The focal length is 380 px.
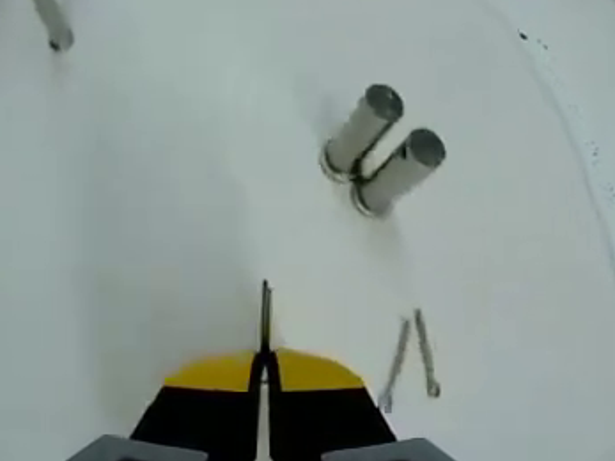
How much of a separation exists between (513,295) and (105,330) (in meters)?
0.24

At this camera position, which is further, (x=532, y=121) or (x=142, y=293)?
(x=532, y=121)

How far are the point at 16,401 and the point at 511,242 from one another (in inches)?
12.27

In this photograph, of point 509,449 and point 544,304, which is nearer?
point 509,449

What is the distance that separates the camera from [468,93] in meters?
0.26

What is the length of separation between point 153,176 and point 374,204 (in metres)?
0.12

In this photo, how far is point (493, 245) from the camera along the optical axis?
22.7 cm

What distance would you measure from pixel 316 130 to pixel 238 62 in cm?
6.5

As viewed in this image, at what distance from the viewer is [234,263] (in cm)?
18.5

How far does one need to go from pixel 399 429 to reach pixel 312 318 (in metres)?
0.08

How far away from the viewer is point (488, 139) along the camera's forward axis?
0.819ft

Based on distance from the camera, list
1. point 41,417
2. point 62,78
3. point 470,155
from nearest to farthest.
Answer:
1. point 41,417
2. point 62,78
3. point 470,155

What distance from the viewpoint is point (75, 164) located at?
0.573ft

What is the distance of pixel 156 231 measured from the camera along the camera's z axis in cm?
17.9

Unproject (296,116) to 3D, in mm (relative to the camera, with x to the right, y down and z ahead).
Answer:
(-5, -67, 214)

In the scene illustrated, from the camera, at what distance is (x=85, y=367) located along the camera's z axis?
0.15 metres

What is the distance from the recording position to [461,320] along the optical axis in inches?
8.24

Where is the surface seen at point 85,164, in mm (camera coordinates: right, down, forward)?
(-119, -34, 176)

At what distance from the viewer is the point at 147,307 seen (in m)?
0.17

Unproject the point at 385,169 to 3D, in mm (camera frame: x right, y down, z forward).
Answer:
(38, -29, 178)

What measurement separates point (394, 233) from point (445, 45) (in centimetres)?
17.2

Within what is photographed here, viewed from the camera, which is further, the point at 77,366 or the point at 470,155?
the point at 470,155

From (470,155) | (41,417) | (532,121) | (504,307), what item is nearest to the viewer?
(41,417)
